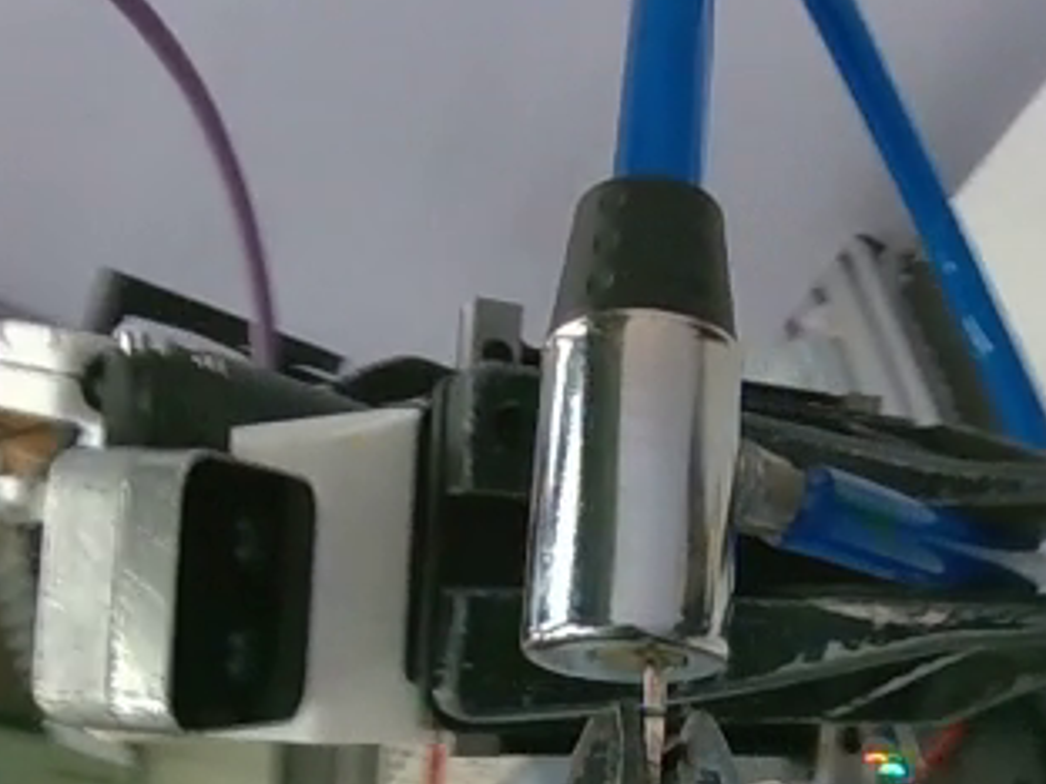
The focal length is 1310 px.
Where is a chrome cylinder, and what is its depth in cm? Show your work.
Location: (642, 383)
Edge pixels: (622, 681), (646, 310)
Apparent span = sqrt((646 - 622)^2 + (681 - 310)^2) = 372 px
True span: about 3.9 cm
Distance from the camera = focal length * true span / apparent span = 1310 * 3.9 / 372 = 13.7 cm
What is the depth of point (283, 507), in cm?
20.5
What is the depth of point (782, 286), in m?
0.855
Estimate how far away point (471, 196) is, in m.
0.768
